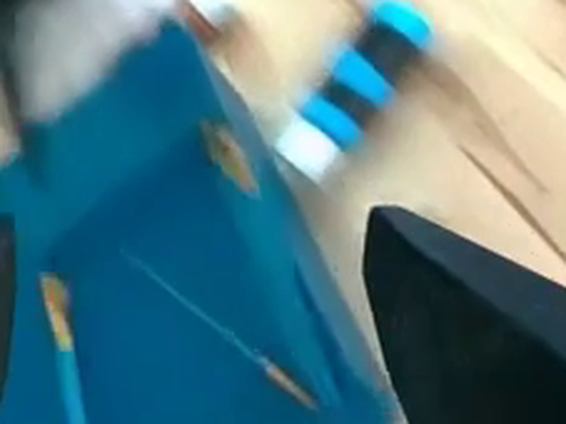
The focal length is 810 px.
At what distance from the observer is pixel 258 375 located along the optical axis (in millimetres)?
404

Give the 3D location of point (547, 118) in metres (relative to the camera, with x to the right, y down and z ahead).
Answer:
(0.116, -0.043, 0.388)

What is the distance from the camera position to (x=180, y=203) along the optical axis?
0.48 m

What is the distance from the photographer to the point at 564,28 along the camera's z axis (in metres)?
0.40

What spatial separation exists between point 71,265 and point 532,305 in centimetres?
45.1

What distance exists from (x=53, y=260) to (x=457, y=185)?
25.9 cm

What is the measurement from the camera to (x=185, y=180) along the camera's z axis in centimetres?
48.3

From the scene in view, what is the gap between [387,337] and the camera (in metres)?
0.11

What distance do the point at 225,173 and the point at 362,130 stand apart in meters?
0.09

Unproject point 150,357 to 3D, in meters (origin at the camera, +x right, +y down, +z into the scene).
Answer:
(-0.072, 0.078, 0.442)

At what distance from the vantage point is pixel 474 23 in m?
0.43

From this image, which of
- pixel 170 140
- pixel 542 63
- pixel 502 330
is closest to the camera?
pixel 502 330

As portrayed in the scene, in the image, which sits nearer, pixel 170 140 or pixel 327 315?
pixel 327 315

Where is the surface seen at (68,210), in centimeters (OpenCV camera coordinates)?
(-13.7, 0.0, 51.0)

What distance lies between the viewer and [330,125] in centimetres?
41.5

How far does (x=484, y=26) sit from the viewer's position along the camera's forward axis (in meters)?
0.42

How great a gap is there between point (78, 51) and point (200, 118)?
0.18 meters

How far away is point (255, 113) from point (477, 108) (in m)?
0.13

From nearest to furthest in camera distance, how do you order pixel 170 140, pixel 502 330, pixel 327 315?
pixel 502 330 < pixel 327 315 < pixel 170 140

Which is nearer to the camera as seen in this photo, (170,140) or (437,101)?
(437,101)

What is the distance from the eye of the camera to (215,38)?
0.53 m

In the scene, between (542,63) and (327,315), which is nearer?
(327,315)

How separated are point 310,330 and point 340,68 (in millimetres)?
131
